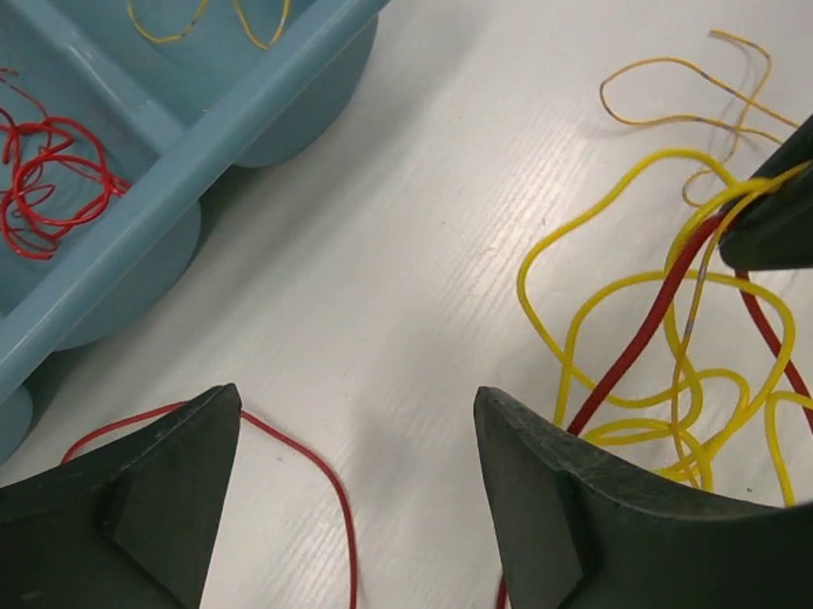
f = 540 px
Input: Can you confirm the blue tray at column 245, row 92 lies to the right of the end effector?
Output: no
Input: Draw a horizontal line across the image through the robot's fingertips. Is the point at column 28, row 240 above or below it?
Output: above
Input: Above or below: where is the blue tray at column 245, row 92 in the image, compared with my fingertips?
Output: above
